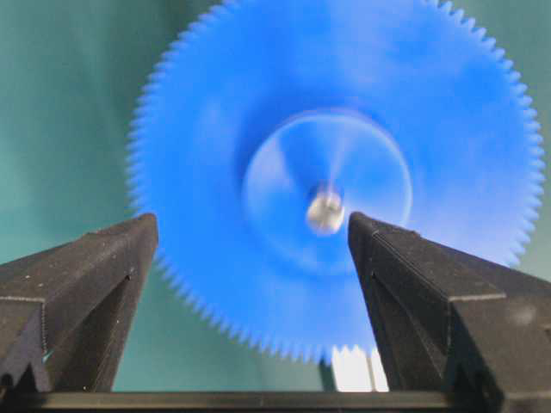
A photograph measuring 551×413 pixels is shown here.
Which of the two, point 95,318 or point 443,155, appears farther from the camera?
point 443,155

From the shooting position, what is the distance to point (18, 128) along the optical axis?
0.275 meters

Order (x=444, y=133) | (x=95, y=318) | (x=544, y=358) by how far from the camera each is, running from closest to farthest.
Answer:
(x=544, y=358)
(x=95, y=318)
(x=444, y=133)

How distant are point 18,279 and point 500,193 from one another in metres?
0.186

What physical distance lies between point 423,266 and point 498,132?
0.130m

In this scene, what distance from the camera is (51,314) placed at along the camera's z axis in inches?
4.05

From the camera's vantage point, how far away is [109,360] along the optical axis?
0.135 metres

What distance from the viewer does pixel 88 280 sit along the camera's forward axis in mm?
119

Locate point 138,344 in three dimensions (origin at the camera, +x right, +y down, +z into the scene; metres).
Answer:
(-0.071, 0.080, 0.306)

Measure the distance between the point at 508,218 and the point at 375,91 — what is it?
7.5cm

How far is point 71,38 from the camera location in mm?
257

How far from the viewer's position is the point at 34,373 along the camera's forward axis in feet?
0.319

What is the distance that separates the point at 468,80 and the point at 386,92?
3.2 cm

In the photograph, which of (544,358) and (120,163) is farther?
(120,163)

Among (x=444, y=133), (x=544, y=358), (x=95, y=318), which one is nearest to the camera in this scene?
(x=544, y=358)

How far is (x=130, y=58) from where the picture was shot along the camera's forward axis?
260 millimetres

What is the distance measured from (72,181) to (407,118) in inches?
6.68

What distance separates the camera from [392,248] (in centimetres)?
12.3

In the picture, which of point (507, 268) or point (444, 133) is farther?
point (444, 133)

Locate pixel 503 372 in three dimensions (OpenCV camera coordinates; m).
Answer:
(0.038, 0.027, 0.087)

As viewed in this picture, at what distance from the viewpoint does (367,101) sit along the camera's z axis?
0.222 m

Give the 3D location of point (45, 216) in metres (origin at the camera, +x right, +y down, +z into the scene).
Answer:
(-0.117, 0.007, 0.289)
